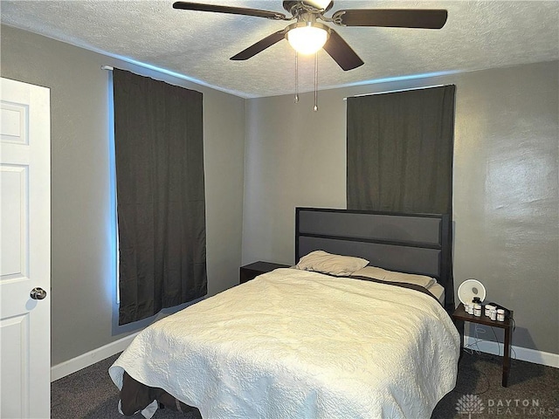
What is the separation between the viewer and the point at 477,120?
11.2ft

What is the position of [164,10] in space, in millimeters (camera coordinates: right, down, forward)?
(-680, -1181, 2297)

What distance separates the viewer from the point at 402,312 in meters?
2.45

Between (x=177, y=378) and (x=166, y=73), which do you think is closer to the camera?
(x=177, y=378)

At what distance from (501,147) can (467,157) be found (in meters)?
0.27

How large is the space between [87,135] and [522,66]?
3578 millimetres

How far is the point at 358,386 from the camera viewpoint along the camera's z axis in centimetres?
171

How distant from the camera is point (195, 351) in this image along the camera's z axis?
211 centimetres

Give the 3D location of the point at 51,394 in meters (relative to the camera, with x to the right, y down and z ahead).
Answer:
(-1.59, 1.29, 2.71)

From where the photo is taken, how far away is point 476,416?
2.51 m

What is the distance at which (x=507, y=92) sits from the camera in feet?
10.8

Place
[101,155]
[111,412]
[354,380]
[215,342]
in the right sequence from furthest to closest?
[101,155] > [111,412] > [215,342] > [354,380]

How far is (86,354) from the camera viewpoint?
124 inches

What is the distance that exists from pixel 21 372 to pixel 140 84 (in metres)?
2.36

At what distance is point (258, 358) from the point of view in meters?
1.94

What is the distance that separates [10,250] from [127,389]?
3.43ft

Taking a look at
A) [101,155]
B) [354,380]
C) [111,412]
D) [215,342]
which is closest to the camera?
[354,380]

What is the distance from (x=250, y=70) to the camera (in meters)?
3.51

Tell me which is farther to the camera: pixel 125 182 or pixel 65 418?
pixel 125 182

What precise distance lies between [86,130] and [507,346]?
11.8ft

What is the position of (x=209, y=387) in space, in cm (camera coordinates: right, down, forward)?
(-37, 93, 204)

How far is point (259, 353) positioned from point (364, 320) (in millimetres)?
723

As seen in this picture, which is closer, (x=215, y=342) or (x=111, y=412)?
(x=215, y=342)
